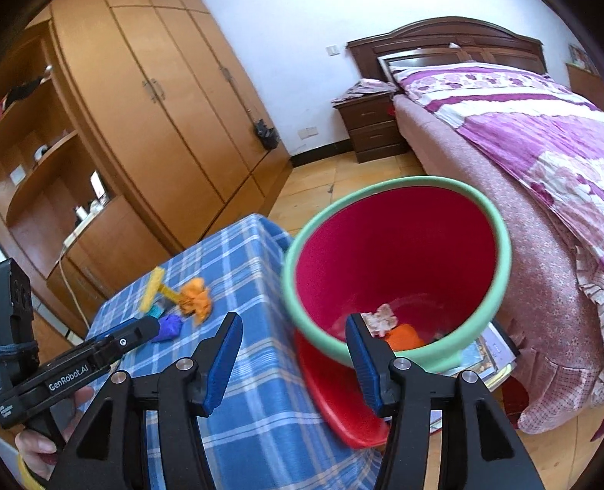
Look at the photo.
**depth of the spot at pixel (155, 109)
Roughly is fine. Reply in plain English.**
The range from the camera to the spot at pixel (155, 109) is 83 cm.

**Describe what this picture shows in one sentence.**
A robotic gripper is in a bedroom with a bed, wooden cabinets, a table covered in blue plaid cloth with a few small colorful items on it, and a large tub holding crumpled items.

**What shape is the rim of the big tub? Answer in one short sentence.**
The rim of the tub is round.

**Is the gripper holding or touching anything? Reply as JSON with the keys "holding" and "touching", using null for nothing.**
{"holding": null, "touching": null}

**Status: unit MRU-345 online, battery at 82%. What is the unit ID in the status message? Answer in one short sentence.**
The unit ID is MRU-345.

**which of the spot at pixel (211, 382) and the spot at pixel (399, 130) does the camera see from farther away
Reply in plain English.**
Given the spot at pixel (211, 382) and the spot at pixel (399, 130), the farther one from the lens is the spot at pixel (399, 130).

**Find the real distance, not the image one, between the red bin at (397, 255) and the spot at pixel (155, 109). Roughly is fine. Reply in plain English.**
Between the red bin at (397, 255) and the spot at pixel (155, 109), the distance is 117 cm.

**If I'm looking through this camera, how far away is the red bin at (397, 255)? Roughly is fine. Reply in plain English.**
In camera coordinates, the red bin at (397, 255) has a depth of 36 cm.

